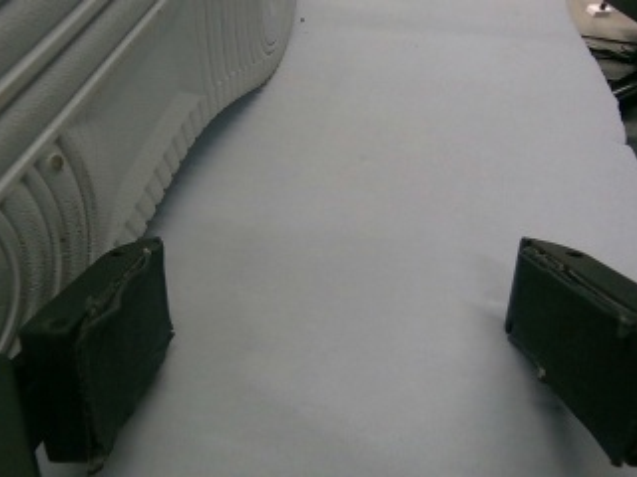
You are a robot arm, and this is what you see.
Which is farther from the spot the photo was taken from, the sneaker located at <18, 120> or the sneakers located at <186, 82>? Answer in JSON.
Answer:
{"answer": "sneakers"}
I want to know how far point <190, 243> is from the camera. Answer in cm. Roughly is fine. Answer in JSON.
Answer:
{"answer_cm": 12}
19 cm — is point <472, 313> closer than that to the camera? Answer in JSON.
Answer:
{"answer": true}
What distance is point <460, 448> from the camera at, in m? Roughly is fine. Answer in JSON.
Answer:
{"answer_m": 0.09}
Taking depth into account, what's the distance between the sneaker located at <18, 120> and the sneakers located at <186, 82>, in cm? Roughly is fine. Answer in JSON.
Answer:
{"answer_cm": 6}
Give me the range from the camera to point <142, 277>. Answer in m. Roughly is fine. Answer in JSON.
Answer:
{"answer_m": 0.08}
